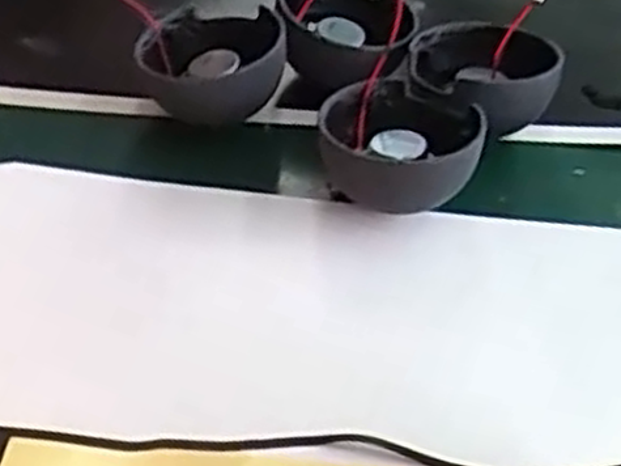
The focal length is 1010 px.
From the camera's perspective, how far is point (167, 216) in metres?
0.386

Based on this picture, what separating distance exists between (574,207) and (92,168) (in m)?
0.191

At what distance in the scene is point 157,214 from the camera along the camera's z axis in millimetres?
387

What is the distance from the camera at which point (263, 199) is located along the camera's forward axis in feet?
1.290

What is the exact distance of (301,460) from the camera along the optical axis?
1.009 feet

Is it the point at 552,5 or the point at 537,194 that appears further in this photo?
the point at 552,5

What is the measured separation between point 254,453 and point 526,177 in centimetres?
18.0

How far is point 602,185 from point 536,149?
33 mm

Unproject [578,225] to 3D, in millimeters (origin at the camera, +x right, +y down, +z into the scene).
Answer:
(104, -3, 397)

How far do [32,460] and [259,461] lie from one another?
0.220 ft

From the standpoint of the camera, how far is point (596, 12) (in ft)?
1.791

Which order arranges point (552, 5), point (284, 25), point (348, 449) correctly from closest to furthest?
point (348, 449), point (284, 25), point (552, 5)

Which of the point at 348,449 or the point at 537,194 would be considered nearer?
the point at 348,449

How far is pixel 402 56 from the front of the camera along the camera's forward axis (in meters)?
0.431

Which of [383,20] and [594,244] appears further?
[383,20]

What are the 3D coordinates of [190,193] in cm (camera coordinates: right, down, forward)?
(-4.7, -1.6, 39.3)

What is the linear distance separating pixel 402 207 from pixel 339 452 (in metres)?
0.109

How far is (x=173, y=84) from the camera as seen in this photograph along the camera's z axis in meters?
0.398

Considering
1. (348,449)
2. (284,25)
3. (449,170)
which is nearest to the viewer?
(348,449)

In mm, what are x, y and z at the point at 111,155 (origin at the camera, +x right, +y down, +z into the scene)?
(-80, -31, 406)

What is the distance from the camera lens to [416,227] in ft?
1.276

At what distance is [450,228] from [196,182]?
10.0 cm

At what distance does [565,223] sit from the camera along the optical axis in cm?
39.8
